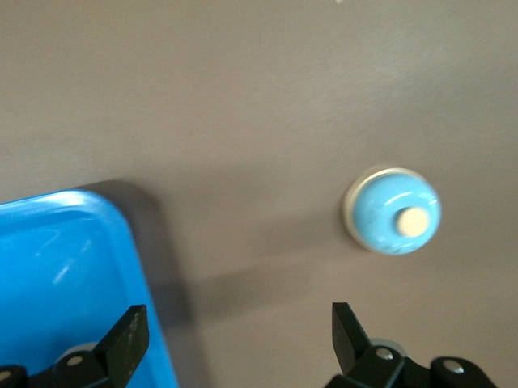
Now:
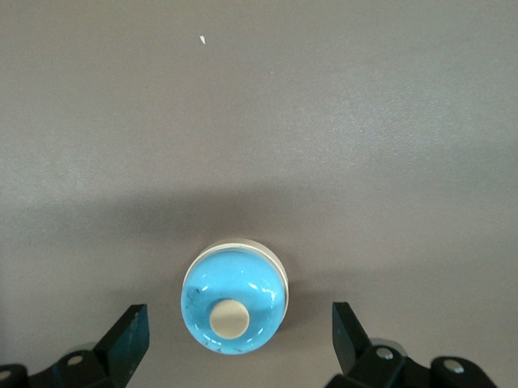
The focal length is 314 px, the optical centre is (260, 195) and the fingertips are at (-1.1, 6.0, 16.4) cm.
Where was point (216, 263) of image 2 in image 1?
[384, 185]
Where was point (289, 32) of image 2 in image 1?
out of view
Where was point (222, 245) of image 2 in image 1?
[376, 173]
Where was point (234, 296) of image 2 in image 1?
[413, 204]
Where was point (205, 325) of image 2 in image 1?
[391, 231]
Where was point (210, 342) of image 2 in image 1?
[394, 244]
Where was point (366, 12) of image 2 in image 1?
out of view
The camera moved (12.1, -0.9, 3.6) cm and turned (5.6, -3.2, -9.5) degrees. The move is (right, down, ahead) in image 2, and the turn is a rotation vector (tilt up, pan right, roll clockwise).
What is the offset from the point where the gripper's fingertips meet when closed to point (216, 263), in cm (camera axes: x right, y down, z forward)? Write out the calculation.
Same point in image 1: (384, 185)
Lens distortion: small
With the camera's turn undone = (384, 185) rotated by (-5.6, 3.2, 9.5) degrees = (403, 238)
Shift in x = 403 − 216 = 187 px
Pixels from centre = 403 − 260 = 143 px
Depth = (focal length × move right − pixels from centre × move ahead) / shift = (314 × 12.1 − 143 × 3.6) / 187 = (3799.4 − 514.8) / 187 = 3284.6 / 187 = 17.6 cm
Right of the camera = (x − centre x) × depth / focal length = (216 − 260) × 17.6 / 314 = -2.5 cm
Down from the camera = (y − centre y) × depth / focal length = (263 − 195) × 17.6 / 314 = 3.8 cm
From the fingertips = (right, down, depth) − fingertips = (-2.5, 3.8, 17.6) − (-1.1, 6.0, 16.4) = (-1.4, -2.2, 1.2) cm
Between the fingers? no
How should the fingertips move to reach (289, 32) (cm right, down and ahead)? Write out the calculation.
Same point in image 1: out of view, so can't triangulate
Estimated depth ≈ 18.6 cm
Right of the camera = (x − centre x) × depth / focal length = (289 − 260) × 18.6 / 314 = 1.7 cm
Down from the camera = (y − centre y) × depth / focal length = (32 − 195) × 18.6 / 314 = -9.7 cm
From the fingertips = (right, down, depth) − fingertips = (1.7, -9.7, 18.6) − (-1.1, 6.0, 16.4) = (2.8, -15.7, 2.2) cm
Between the fingers? no
